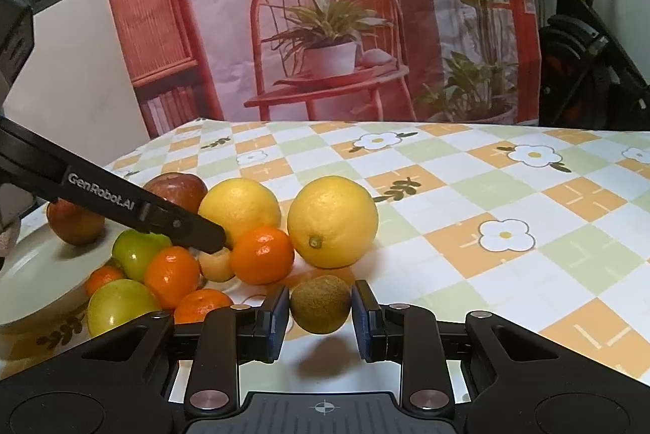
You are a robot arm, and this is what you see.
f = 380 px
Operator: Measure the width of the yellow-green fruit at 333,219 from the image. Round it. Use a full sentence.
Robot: The width across the yellow-green fruit at 333,219 works out to 0.05 metres.
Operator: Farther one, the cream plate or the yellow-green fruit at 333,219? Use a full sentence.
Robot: Between the yellow-green fruit at 333,219 and the cream plate, the one that lies farther from the camera is the cream plate.
